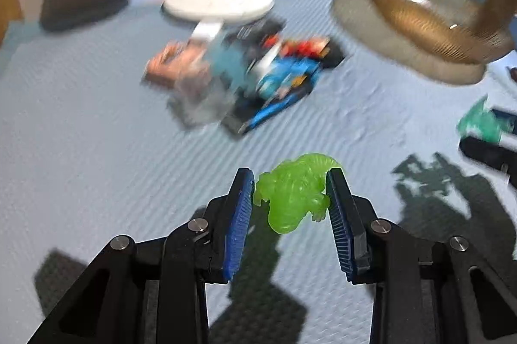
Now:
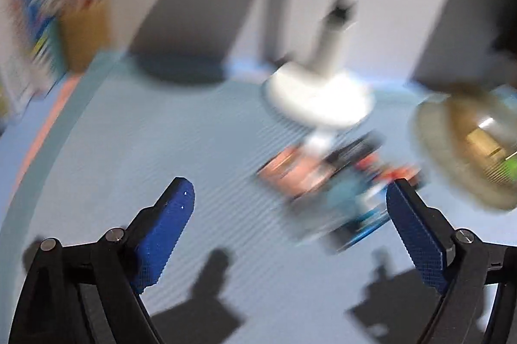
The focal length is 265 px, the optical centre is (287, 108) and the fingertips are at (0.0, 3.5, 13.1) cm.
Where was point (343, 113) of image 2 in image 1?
[241, 7]
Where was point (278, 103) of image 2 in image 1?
[173, 12]
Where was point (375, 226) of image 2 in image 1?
[283, 105]
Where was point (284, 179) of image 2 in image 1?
[169, 69]
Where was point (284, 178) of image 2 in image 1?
[170, 68]
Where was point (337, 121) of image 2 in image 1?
[233, 13]
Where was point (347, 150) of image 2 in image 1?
[242, 32]
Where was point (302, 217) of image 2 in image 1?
[190, 101]
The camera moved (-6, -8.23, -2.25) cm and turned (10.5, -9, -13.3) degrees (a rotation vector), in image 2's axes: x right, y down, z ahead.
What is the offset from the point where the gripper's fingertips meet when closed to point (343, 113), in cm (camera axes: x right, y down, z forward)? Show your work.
In image 1: (241, 7)
Lens distortion: too large to triangulate
Depth ≈ 36.7 cm
Right of the camera = (x − centre x) × depth / focal length = (343 − 287) × 36.7 / 265 = 7.8 cm
Down from the camera = (y − centre y) × depth / focal length = (113 − 108) × 36.7 / 265 = 0.7 cm
From the fingertips = (right, down, depth) − fingertips = (7.8, 0.7, 36.7) − (0.0, 3.5, 13.1) = (7.8, -2.8, 23.6) cm
Is that point where the fingertips would close? no
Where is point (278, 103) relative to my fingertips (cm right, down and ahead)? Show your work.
In image 1: (173, 12)
Lens distortion: too large to triangulate
Depth ≈ 36.2 cm
Right of the camera = (x − centre x) × depth / focal length = (278 − 287) × 36.2 / 265 = -1.2 cm
Down from the camera = (y − centre y) × depth / focal length = (103 − 108) × 36.2 / 265 = -0.7 cm
From the fingertips = (right, down, depth) − fingertips = (-1.2, -0.7, 36.2) − (0.0, 3.5, 13.1) = (-1.2, -4.2, 23.1) cm
Is that point where the fingertips would close? no
